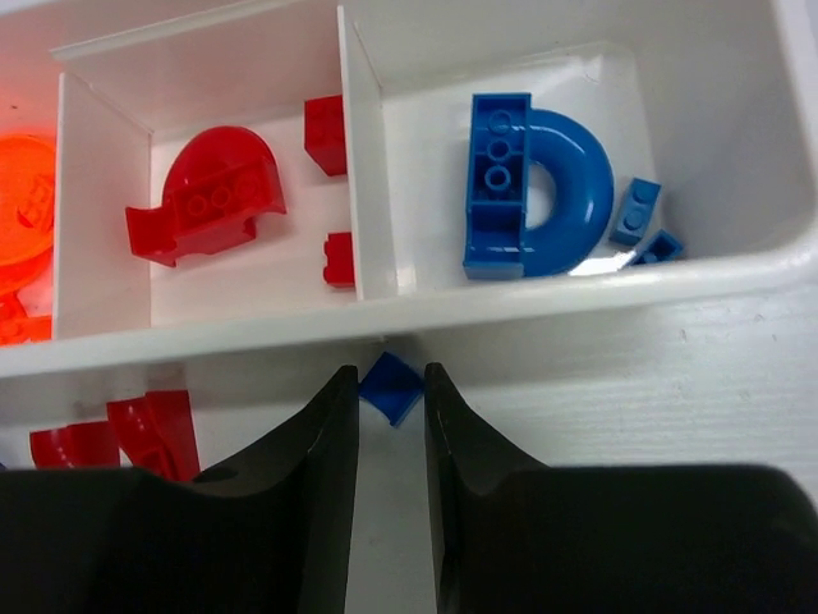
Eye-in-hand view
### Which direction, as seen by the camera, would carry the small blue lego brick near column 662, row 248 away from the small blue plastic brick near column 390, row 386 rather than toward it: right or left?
right

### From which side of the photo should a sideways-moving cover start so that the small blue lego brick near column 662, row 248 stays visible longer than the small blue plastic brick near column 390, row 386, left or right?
left

